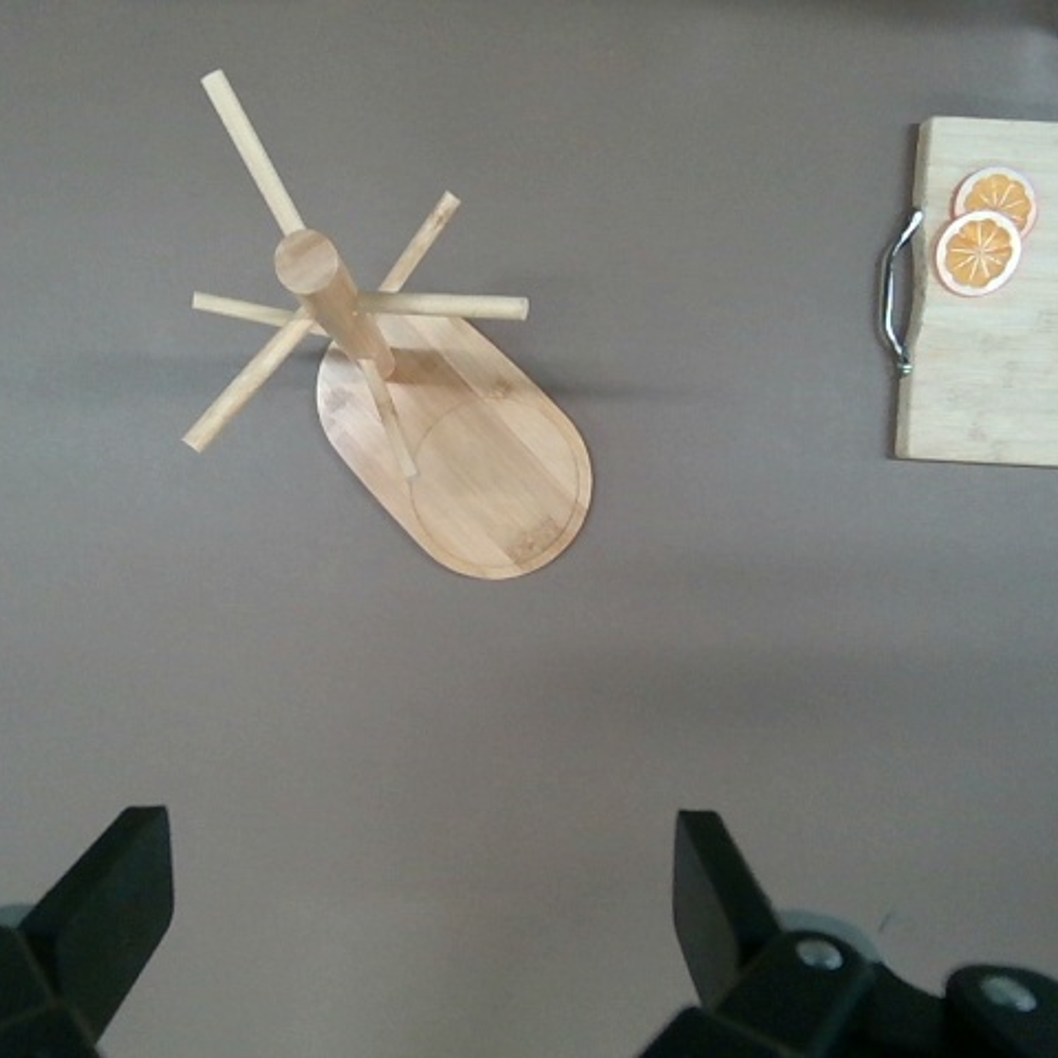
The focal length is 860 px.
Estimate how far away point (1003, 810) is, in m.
0.641
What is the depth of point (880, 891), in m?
0.643
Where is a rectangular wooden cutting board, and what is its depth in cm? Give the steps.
Pixel: (1001, 386)
Edge pixels: (1034, 463), (1052, 124)
Span in pixels = √((1052 − 1034)² + (463 − 124)²) = 339 px
Real span ≈ 23.6 cm
Depth = focal length × real span ÷ span in pixels = 860 × 23.6 ÷ 339 = 59.9 cm
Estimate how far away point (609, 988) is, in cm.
64.4
